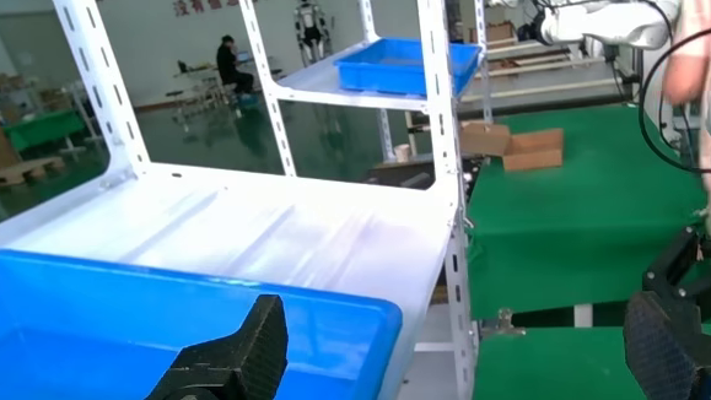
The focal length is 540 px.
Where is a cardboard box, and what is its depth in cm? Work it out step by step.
Location: (537, 147)
Edge pixels: (505, 153), (562, 147)
Size in pixels = √((562 − 505)² + (153 − 147)²) = 57 px
True size ≈ 17.5 cm
Distance from the camera = focal length × true size / size in pixels = 540 × 17.5 / 57 = 165.8 cm
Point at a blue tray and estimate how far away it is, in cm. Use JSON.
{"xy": [42, 338], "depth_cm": 44.7}
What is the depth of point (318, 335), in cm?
40.6
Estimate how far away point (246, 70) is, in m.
5.425
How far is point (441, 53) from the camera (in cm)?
65.0
